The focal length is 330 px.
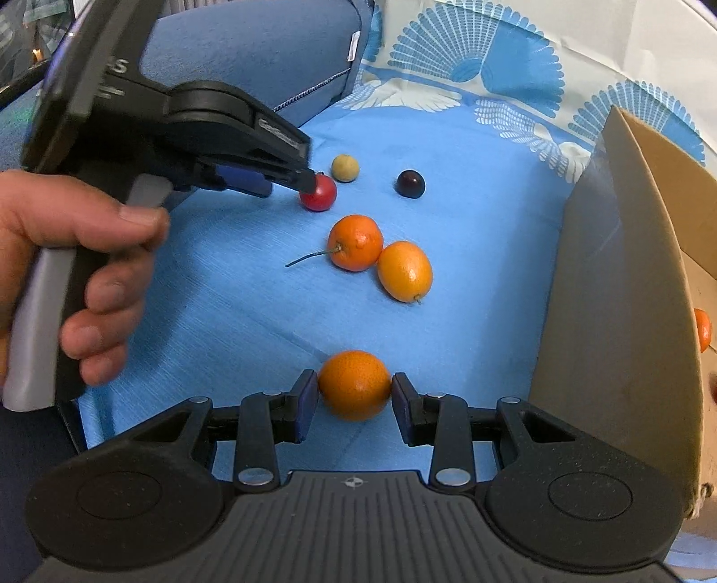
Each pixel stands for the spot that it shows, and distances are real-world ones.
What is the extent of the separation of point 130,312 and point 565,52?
57.9 centimetres

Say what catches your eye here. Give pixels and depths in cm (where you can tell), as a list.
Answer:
- tomato (319,193)
- orange fruit (704,329)
- cardboard box (627,278): 12.3 cm
- oval kumquat (405,271): 21.1 cm

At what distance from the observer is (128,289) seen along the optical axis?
11.9cm

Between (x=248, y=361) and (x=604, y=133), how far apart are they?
0.363 m

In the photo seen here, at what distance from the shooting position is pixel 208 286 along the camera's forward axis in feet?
0.720

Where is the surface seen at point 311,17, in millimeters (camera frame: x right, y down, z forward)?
(-55, -365, 313)

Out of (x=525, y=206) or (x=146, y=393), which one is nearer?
(x=146, y=393)

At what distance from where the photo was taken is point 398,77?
452 millimetres

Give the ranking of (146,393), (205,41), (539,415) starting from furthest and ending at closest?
(205,41)
(146,393)
(539,415)

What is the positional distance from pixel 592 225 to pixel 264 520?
260 millimetres

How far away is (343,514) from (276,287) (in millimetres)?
189

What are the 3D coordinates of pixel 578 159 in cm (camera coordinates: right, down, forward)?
(30.9, -19.6, 35.7)

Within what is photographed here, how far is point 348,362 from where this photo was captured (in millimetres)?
136

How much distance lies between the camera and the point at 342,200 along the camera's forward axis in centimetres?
28.3

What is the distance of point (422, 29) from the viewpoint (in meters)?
0.376

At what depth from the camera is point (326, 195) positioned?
262 mm

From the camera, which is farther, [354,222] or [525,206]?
[525,206]

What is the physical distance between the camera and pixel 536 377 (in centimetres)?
19.3
